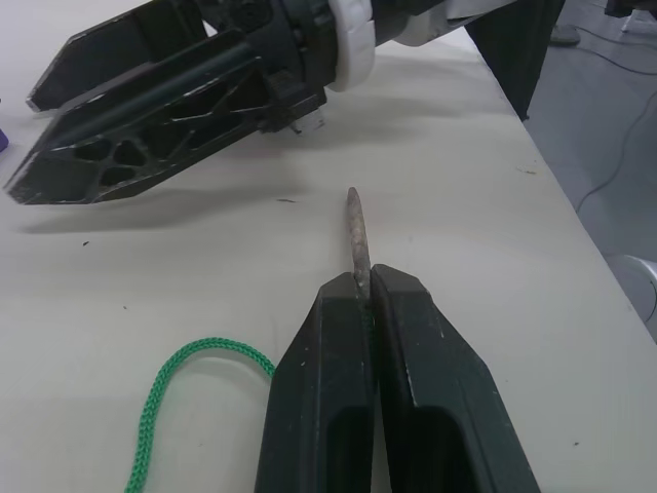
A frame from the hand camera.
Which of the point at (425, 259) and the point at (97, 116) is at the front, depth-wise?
the point at (97, 116)
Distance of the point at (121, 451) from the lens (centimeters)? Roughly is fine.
~8 centimeters
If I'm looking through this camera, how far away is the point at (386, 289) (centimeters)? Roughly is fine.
~8 centimeters
